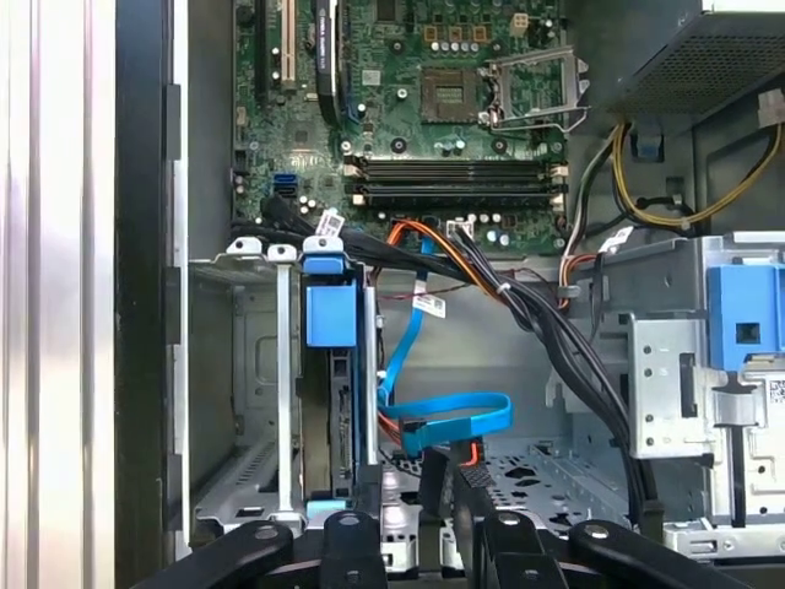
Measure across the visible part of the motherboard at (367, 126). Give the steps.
Real span: about 24.1 cm
Edge pixels: (235, 124), (567, 129)
Apparent span = sqrt((567 - 235)^2 + (129 - 124)^2) = 332 px
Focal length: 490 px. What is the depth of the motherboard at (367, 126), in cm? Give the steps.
Depth = focal length * real span / apparent span = 490 * 24.1 / 332 = 35.6 cm
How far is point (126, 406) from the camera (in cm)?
19.0
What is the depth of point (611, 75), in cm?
30.8
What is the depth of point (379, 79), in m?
0.359
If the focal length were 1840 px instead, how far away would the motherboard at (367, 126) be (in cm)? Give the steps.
Depth = focal length * real span / apparent span = 1840 * 24.1 / 332 = 133.6 cm
